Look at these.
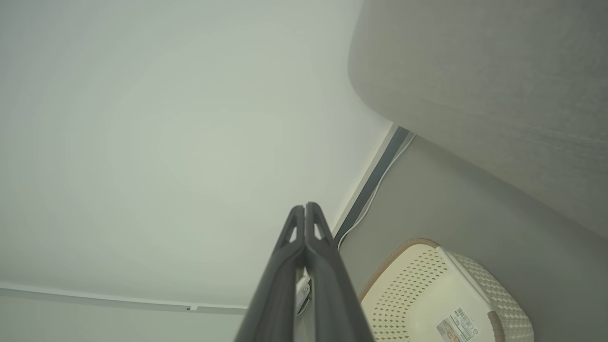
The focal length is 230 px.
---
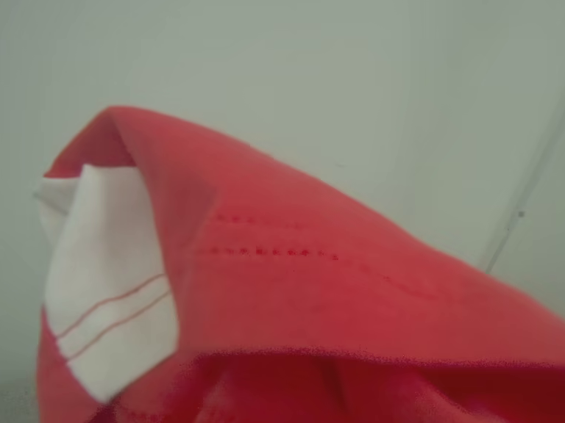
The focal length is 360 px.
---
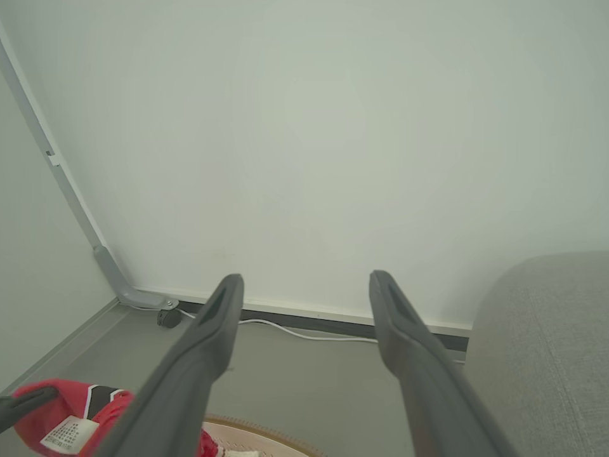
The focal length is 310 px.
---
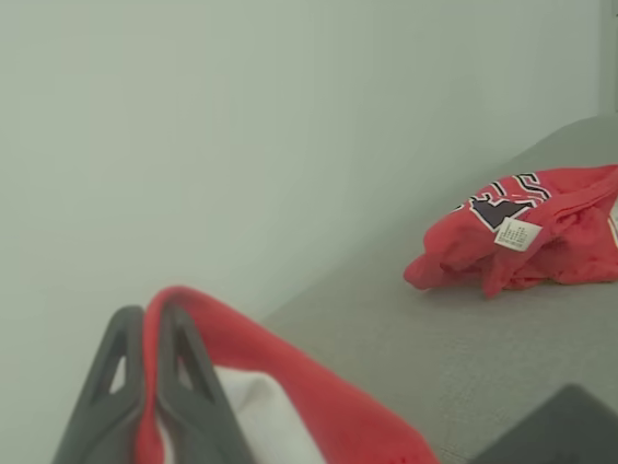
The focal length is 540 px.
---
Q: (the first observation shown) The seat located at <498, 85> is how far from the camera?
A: 16.4cm
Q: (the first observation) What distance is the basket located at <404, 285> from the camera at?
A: 53.1cm
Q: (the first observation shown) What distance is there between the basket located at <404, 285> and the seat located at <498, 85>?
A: 48.0cm
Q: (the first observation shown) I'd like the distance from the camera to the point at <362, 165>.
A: 79.1cm
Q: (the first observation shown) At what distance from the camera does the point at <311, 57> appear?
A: 58.4cm
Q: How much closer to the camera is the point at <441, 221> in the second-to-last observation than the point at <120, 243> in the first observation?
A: 17.1cm
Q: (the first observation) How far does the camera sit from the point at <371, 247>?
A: 78.4cm
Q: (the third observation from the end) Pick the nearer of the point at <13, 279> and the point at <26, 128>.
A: the point at <26, 128>
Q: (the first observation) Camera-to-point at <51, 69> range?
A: 47.2cm
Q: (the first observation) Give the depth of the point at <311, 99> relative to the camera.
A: 64.1cm
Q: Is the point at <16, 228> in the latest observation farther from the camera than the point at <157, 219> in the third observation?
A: no
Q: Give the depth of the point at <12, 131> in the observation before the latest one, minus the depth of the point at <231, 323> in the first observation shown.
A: -25.6cm
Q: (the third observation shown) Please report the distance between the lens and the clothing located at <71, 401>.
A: 22.2cm
